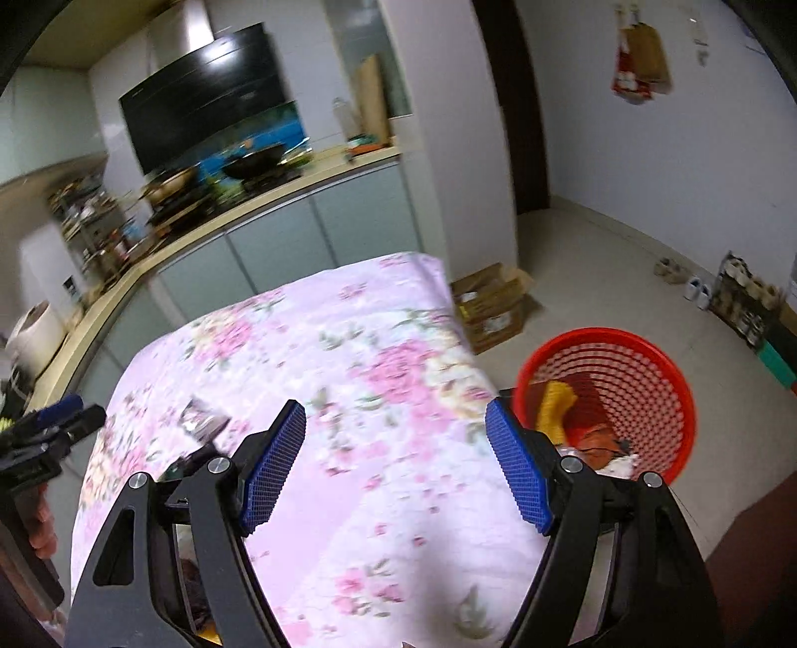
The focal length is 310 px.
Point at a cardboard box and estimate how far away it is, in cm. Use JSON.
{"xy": [493, 304], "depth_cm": 110.1}
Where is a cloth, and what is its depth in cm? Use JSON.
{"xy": [397, 534], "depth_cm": 19.1}
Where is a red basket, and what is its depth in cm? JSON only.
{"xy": [643, 392], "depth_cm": 27.8}
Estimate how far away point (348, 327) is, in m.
0.399
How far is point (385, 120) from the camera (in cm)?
100.4
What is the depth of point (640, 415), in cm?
28.4
